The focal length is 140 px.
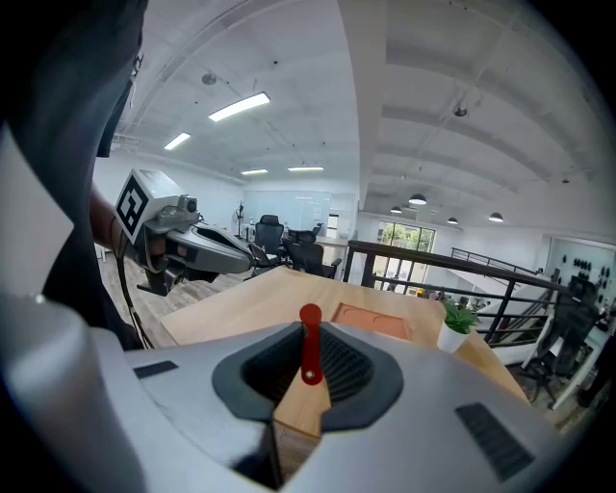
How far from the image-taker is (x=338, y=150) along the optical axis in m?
4.160

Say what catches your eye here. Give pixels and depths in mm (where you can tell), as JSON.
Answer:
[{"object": "railing", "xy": [468, 265]}, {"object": "flat orange box", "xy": [376, 321], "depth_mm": 440}]

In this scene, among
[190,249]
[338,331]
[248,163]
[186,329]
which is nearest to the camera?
[338,331]

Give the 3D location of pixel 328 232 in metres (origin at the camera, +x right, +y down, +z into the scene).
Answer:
(0.732, -0.724, 5.613)

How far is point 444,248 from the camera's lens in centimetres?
501.2

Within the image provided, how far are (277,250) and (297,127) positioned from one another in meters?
3.444

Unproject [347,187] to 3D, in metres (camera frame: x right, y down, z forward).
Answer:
(1.474, -2.479, 5.278)

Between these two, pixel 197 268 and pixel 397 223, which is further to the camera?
pixel 397 223

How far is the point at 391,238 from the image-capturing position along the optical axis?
5823mm

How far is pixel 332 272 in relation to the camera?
6.228 ft

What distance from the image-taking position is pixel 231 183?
5.564 m

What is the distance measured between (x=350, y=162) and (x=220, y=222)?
5.582 metres

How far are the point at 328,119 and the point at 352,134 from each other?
803mm

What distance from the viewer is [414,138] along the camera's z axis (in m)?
2.589

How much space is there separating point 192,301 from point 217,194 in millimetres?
5120

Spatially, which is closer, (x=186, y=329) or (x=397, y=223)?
(x=186, y=329)

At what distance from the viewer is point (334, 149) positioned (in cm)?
413.3

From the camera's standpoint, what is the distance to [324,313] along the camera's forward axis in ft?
1.899
